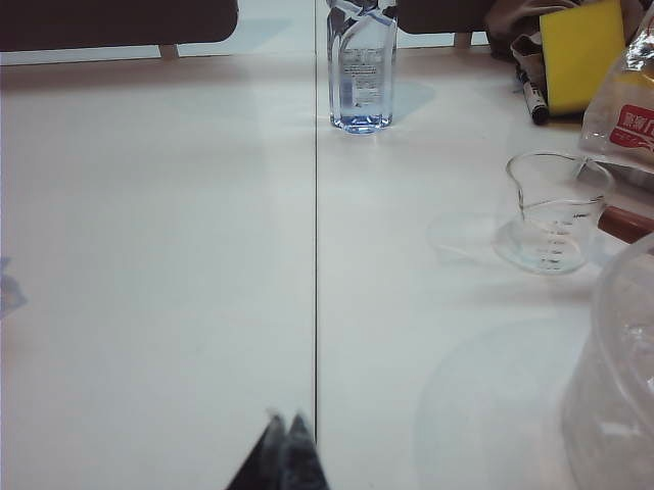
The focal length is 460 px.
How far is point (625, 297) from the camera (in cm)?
19.5
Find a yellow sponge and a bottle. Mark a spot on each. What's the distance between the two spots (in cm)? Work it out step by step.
Yellow sponge: pixel (582, 36), depth: about 43.6 cm
Bottle: pixel (362, 28), depth: about 39.1 cm
Gap in the image plane: about 20.9 cm
Depth gap = 43.6 - 39.1 = 4.5 cm
Straight-line distance = sqrt(gap in the image plane^2 + depth gap^2) = sqrt(20.9^2 + 4.5^2) = 21.4 cm
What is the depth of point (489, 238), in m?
0.32
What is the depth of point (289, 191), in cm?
37.2
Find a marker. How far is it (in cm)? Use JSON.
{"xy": [536, 106], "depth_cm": 44.8}
